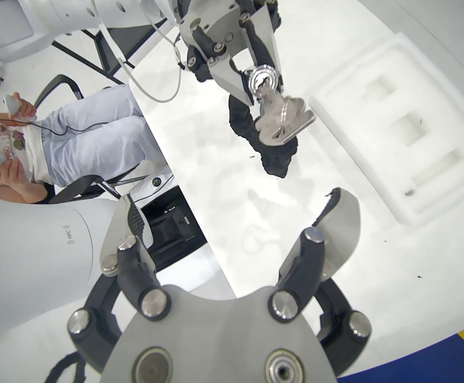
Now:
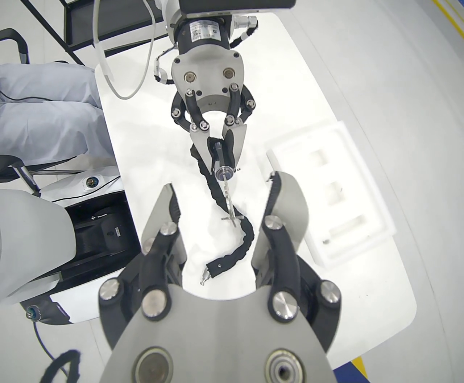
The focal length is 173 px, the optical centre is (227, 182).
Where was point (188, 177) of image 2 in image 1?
[229, 155]
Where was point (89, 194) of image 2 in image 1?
[157, 192]
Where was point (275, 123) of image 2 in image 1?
[312, 64]
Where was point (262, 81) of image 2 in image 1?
[285, 22]
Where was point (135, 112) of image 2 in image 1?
[169, 107]
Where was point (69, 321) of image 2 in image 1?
hidden
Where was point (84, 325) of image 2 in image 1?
hidden
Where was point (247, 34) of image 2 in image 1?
out of view
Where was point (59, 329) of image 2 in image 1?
hidden
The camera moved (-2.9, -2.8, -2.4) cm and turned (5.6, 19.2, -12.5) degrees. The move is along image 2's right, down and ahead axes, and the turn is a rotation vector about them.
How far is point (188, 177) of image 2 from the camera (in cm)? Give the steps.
Same point in image 1: (229, 155)
Lens distortion: small
Corrected for the turn = (229, 155) rotated by (-5.6, -19.2, 12.5) degrees = (174, 166)
Parallax in x = 174 - 188 = -14 px
Pixels from centre = 174 - 227 = -53 px
Depth = (focal length × move right - pixels from centre × move ahead) / parallax = (173 × (-2.9) - (-53) × (-2.4)) / (-14) = (-501.7 - 127.2) / (-14) = -628.9 / (-14) = 44.9 cm
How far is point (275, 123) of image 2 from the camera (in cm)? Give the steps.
Same point in image 1: (312, 64)
Lens distortion: too large to triangulate
Depth by eye ≈ 47.0 cm
